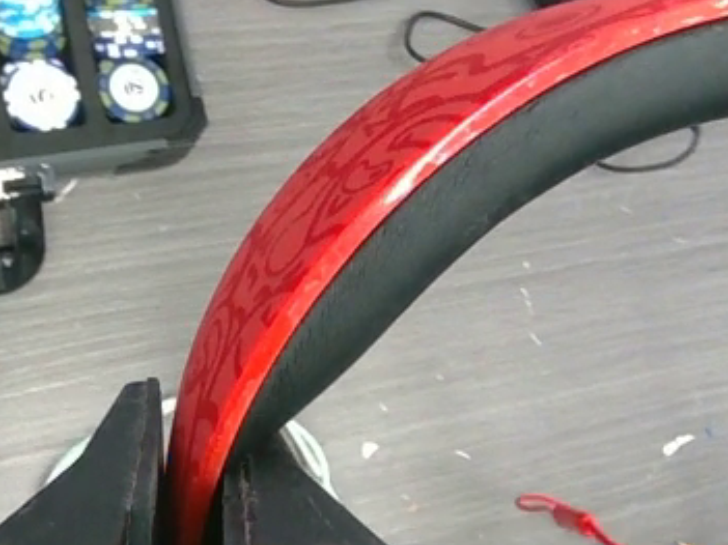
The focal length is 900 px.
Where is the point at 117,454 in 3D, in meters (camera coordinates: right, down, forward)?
(-0.028, 0.021, 0.097)

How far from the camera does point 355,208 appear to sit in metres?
0.10

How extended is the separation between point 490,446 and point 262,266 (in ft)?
1.69

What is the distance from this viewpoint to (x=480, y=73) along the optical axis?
0.10m

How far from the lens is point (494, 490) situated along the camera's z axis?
0.59m

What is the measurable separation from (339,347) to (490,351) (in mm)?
515

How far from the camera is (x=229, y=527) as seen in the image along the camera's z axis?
0.09 m

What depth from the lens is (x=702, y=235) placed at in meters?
0.71

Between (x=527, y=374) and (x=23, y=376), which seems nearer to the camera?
(x=23, y=376)

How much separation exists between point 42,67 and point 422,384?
0.30 meters

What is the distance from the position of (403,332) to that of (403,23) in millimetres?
213

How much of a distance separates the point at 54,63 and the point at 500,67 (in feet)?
1.38

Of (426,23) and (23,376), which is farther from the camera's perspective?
(426,23)

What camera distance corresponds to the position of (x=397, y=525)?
0.56 metres

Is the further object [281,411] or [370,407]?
[370,407]

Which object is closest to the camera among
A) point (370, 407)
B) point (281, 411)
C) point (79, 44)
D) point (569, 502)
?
point (281, 411)

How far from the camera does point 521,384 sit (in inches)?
24.28

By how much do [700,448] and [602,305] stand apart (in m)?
0.12

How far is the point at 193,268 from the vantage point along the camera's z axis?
0.53 metres

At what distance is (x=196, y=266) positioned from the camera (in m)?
0.53

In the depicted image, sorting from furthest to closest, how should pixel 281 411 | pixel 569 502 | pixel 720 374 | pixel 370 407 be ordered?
1. pixel 720 374
2. pixel 569 502
3. pixel 370 407
4. pixel 281 411

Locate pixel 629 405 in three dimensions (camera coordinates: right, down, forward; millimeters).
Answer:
(177, 92, 651)

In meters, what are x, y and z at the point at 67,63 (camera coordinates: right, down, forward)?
(-0.163, -0.115, 0.475)
